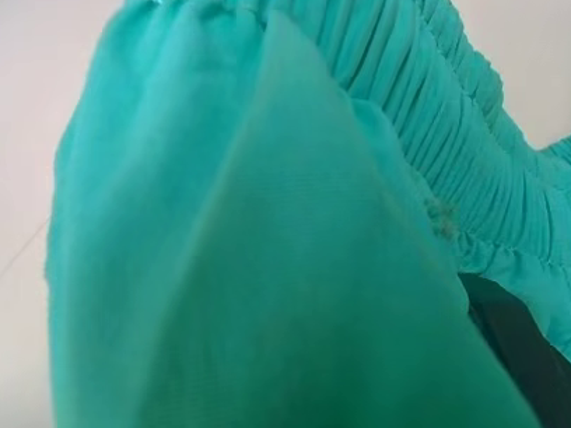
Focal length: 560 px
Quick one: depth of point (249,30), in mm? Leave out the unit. 71
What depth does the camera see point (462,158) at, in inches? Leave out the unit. 4.0
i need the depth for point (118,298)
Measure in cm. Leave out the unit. 7.1
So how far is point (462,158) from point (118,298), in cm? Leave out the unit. 6.6
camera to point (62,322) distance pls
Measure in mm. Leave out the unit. 71
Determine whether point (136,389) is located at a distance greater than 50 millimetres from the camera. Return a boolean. true
